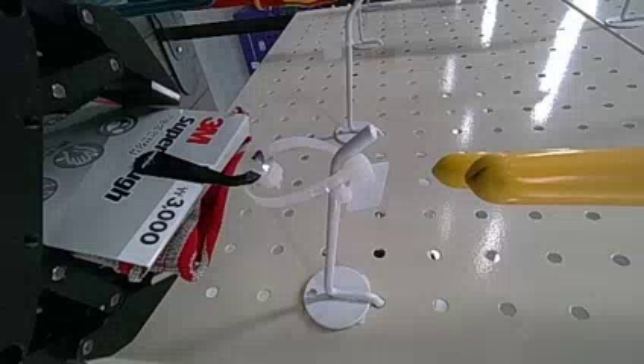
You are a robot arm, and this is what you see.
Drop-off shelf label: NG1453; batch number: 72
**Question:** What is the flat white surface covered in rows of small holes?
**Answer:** A pegboard

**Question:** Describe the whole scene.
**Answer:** The view looks onto a white pegboard with white metal hooks on it. On the left, black gripper parts are around a packaged item with a grey and white printed card and red and grey fabric, with a white plastic loop near a hook. Two yellow rounded tips reach in from the right.

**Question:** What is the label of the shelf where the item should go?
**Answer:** The item should go to the shelf labelled NG1453.

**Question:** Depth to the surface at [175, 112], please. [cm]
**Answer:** 13.5cm

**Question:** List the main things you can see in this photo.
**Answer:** Pegboard, white metal hooks, packaged item with a card, white plastic loop, two yellow rounded tips, black gripper parts

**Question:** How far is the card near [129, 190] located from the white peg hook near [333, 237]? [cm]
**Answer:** 7.1cm

